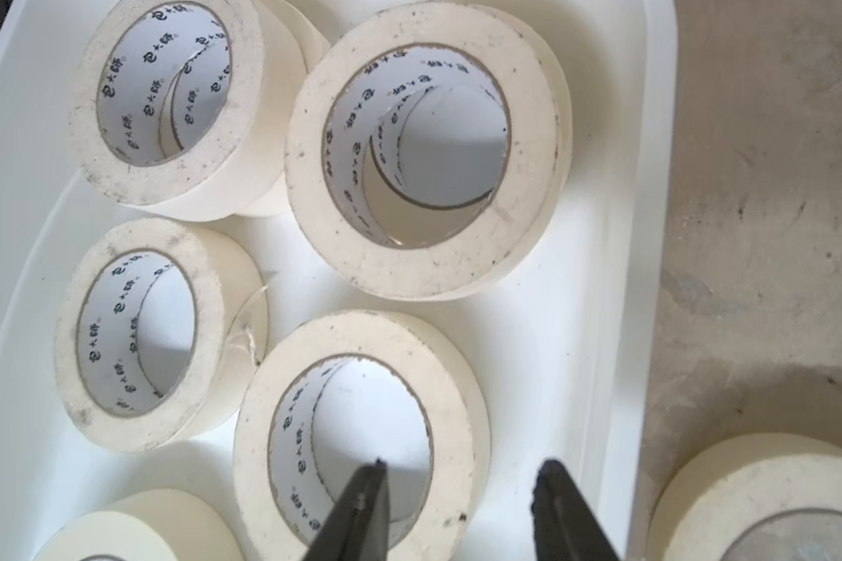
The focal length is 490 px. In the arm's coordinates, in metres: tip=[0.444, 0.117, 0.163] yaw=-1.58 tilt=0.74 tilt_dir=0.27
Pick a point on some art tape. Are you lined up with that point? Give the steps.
Art tape: pixel (191, 69)
Going straight down, the gripper lands at: (533, 404)
Error right in the image ~ -0.191 m
Error up in the image ~ 0.171 m
Image right, in the arm's axes = (cos(yaw), sin(yaw)) = (cos(-1.58), sin(-1.58)) = (-0.009, -1.000)
Image up, in the arm's axes = (-sin(yaw), cos(yaw)) = (1.000, -0.009)
Move = error right * image right + error up * image up = -0.191 * (-0.009, -1.000) + 0.171 * (1.000, -0.009) = (0.173, 0.189) m
Goal = tip + move = (0.444, 0.117) + (0.173, 0.189) = (0.617, 0.306) m
Length of the move = sqrt(0.173**2 + 0.189**2) = 0.256 m
Lined up (within 0.02 m)? 0.256 >= 0.02, so no
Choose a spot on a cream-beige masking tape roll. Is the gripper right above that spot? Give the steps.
Cream-beige masking tape roll: pixel (762, 477)
Going straight down, the gripper lands at: (533, 404)
Error right in the image ~ 0.086 m
Error up in the image ~ -0.017 m
Image right, in the arm's axes = (cos(yaw), sin(yaw)) = (cos(-1.58), sin(-1.58)) = (-0.009, -1.000)
Image up, in the arm's axes = (-sin(yaw), cos(yaw)) = (1.000, -0.009)
Move = error right * image right + error up * image up = 0.086 * (-0.009, -1.000) + (-0.017) * (1.000, -0.009) = (-0.018, -0.086) m
Goal = tip + move = (0.444, 0.117) + (-0.018, -0.086) = (0.426, 0.031) m
Length of the move = sqrt((-0.018)**2 + (-0.086)**2) = 0.088 m
Lined up (within 0.02 m)? 0.088 >= 0.02, so no
